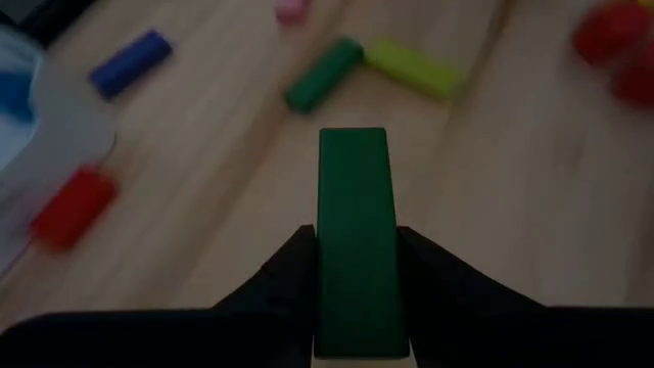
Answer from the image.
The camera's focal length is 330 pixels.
To focus on the yellow-green bar located at (x=432, y=77) instead of the long green bar located at (x=362, y=332), should a photographer set the lens farther or nearer?
farther
For a person standing opposite the camera and facing it, which side of the yellow-green bar located at (x=432, y=77) is the red bar block located at (x=68, y=215) on from their point of view, left or right?
right
Going sideways from the right border of the picture to the yellow-green bar located at (x=432, y=77), would the path cross the red bar block located at (x=68, y=215)'s horizontal position?
no
